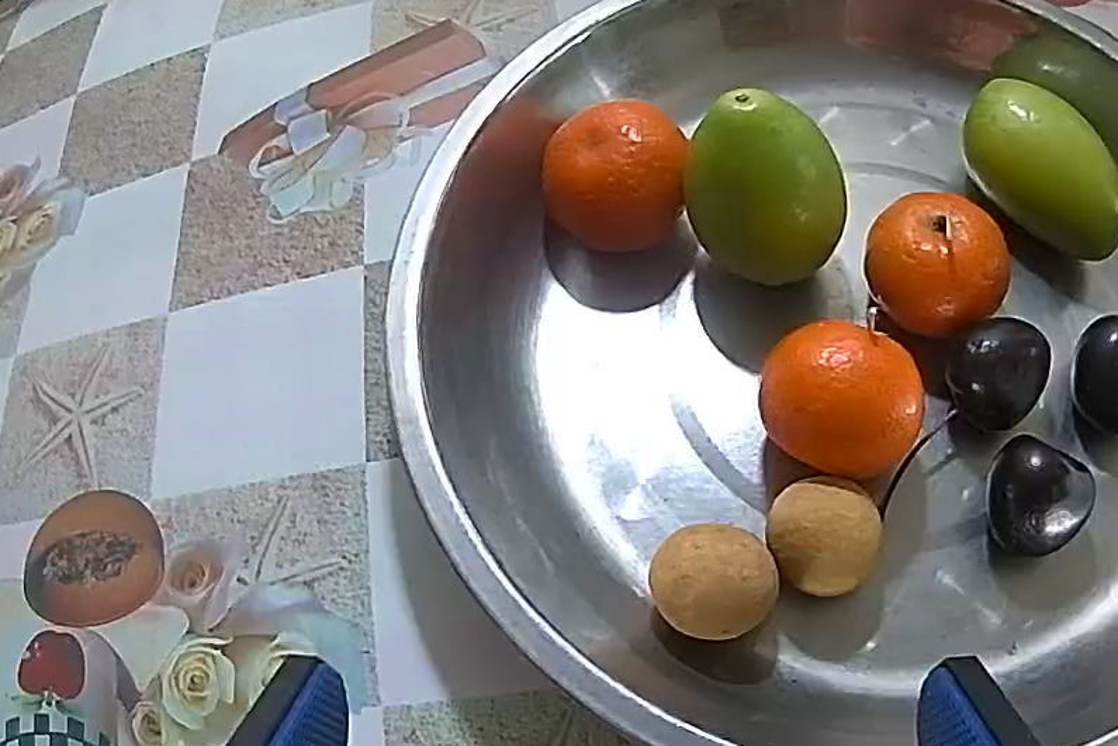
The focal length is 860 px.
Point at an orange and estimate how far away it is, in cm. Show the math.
Location: (844, 401)
Edges: (759, 381), (923, 416)
Size in pixels = sqrt((923 - 759)^2 + (416 - 381)^2) = 168 px
Physical size ≈ 3.5 cm
Distance = focal length * physical size / size in pixels = 860 * 3.5 / 168 = 17.9 cm
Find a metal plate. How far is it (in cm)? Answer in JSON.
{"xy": [571, 394], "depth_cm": 20.9}
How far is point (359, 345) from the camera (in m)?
0.221
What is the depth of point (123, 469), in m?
0.213
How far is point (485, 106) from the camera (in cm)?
20.9
